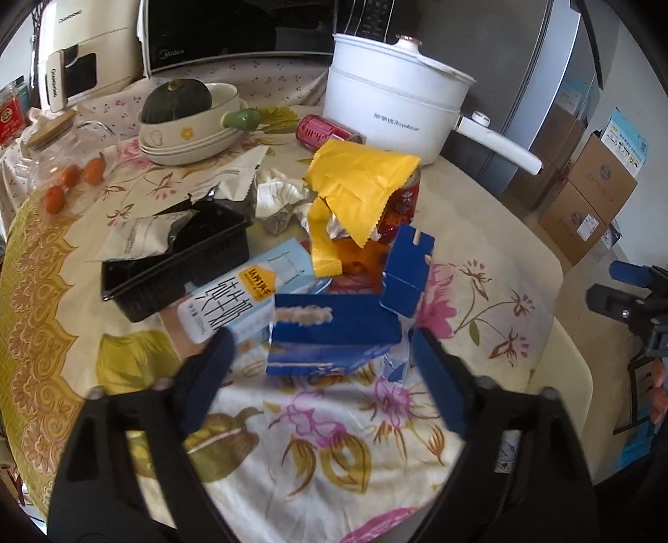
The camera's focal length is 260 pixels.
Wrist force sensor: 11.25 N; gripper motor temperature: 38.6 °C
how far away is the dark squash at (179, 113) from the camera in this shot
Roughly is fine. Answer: 243 mm
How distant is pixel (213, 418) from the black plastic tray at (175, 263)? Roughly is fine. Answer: 117 mm
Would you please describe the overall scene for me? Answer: A table with a decorated cloth is cluttered with empty packaging, including a black tray, crumpled wrappers and a blue box. Kitchen items such as a white pot, a glass jug and stacked bowls stand towards the back, with appliances behind them. Dark gripper fingers reach in from the bottom of the view, and cardboard boxes sit on the floor to the right.
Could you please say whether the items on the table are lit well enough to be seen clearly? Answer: Yes, they are well lit
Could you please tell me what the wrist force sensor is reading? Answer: 11.25 N
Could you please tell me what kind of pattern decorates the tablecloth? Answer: A floral pattern
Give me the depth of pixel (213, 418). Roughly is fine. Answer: 154 mm
